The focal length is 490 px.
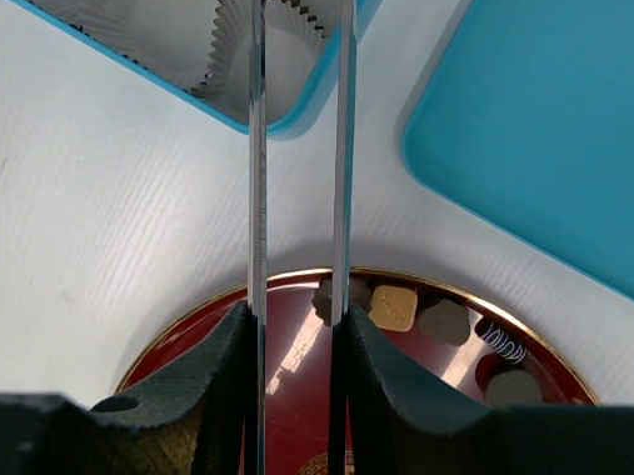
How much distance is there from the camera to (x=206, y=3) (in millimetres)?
252

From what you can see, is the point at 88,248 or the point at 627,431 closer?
the point at 627,431

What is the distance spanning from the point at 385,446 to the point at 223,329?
0.062m

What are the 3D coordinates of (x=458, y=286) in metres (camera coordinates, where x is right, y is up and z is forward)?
(0.076, -0.027, 0.264)

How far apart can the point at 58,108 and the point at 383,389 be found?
0.267m

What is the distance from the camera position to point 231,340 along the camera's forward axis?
108 mm

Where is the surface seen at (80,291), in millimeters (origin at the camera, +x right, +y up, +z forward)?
(-142, -33, 290)

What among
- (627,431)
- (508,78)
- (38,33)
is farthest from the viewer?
(38,33)

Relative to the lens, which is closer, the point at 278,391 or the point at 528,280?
the point at 528,280

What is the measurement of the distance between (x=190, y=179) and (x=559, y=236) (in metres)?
0.199

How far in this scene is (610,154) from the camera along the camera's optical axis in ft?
0.809

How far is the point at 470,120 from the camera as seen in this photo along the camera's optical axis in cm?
25.1

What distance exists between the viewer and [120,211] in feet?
0.916

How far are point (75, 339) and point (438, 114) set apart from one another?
0.816ft

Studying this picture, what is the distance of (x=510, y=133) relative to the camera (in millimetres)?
250

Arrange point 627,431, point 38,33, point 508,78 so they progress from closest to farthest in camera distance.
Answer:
1. point 627,431
2. point 508,78
3. point 38,33

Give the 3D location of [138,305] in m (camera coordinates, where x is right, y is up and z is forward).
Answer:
(-0.106, -0.041, 0.287)

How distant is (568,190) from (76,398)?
31.1 cm

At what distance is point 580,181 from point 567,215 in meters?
0.018

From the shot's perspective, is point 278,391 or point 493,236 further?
point 278,391

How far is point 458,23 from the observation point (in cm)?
24.5

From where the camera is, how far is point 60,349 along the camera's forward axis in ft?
0.976

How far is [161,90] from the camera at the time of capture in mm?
266
